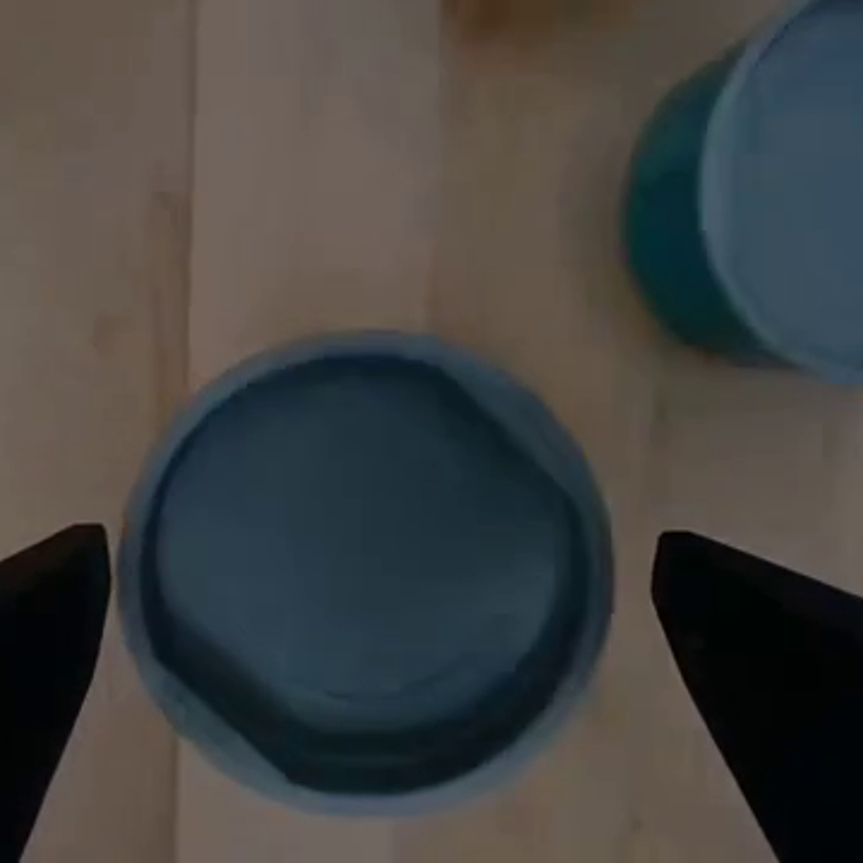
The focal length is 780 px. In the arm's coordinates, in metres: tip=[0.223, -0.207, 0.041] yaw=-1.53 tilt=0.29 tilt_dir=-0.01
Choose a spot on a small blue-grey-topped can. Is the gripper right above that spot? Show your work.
Small blue-grey-topped can: pixel (367, 538)
Where the gripper would land: (399, 572)
Offset right in the picture ≈ -0.005 m
Offset up in the picture ≈ 0.004 m
Picture right, in the arm's axes = (cos(yaw), sin(yaw)) = (cos(-1.53), sin(-1.53)) = (0.041, -0.999)
Picture up, in the arm's axes = (-sin(yaw), cos(yaw)) = (0.999, 0.041)
Move = offset right × picture right + offset up × picture up = -0.005 × (0.041, -0.999) + 0.004 × (0.999, 0.041) = (0.004, 0.005) m
Goal = tip + move = (0.223, -0.207) + (0.004, 0.005) = (0.227, -0.202) m
Distance to move = √(0.004² + 0.005²) = 0.006 m
Lined up (within 0.02 m)? 0.006 < 0.02, so yes
